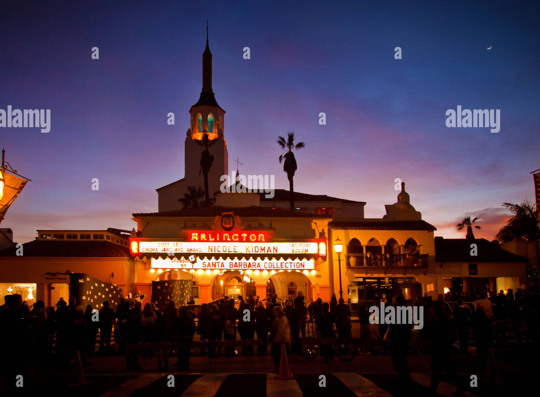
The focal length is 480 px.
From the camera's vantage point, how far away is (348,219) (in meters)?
39.6

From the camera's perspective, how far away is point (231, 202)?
124 ft

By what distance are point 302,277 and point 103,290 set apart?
58.8 ft

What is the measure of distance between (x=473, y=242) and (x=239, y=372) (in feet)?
102

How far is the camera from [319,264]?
31.1m

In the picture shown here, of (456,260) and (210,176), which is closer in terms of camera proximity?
(456,260)

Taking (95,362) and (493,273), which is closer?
(95,362)

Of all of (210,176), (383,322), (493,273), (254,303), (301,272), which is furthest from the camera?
(210,176)

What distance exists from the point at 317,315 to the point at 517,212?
3997cm

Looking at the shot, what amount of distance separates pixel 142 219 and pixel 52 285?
8.55 meters

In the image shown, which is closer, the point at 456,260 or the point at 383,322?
the point at 383,322

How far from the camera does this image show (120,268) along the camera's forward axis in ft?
105

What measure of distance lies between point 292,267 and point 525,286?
63.3 feet

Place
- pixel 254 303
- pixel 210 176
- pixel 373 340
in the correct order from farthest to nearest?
pixel 210 176, pixel 254 303, pixel 373 340

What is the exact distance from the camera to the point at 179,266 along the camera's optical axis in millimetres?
29043

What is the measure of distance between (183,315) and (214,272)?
16.1 m

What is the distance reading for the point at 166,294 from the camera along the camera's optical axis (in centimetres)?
2323

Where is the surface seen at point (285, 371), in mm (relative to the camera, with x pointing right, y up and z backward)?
(372, -4067, -11144)

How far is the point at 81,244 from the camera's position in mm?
34614

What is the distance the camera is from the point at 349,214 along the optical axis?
57.0 meters

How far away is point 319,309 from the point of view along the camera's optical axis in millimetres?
15774

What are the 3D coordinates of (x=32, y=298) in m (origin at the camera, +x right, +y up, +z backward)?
(-16.78, -7.09, -32.68)

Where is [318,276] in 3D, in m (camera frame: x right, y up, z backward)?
(3.15, -5.04, -30.90)
